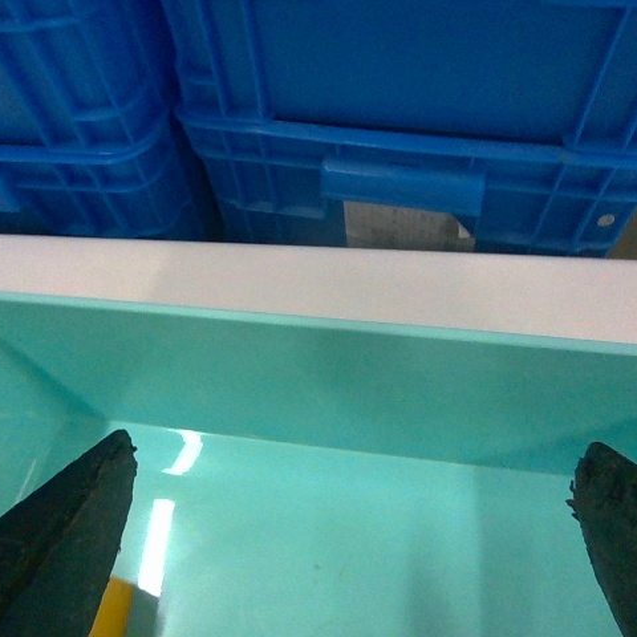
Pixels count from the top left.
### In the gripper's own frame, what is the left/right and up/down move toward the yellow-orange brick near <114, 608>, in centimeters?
9.0 centimeters to the left, 14.0 centimeters down

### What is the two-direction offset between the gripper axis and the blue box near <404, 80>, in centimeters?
4.3 centimeters to the right, 4.3 centimeters up

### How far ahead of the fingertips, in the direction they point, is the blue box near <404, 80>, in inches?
10.4 inches

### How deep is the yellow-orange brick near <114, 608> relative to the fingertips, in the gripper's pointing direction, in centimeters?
5.5 centimeters

